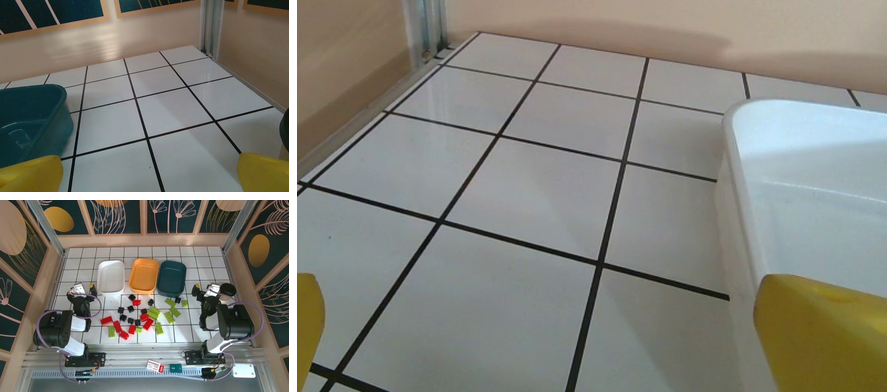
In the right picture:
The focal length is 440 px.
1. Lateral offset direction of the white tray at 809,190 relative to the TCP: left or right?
Right.
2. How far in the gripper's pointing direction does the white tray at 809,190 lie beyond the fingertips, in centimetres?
18.1 centimeters.
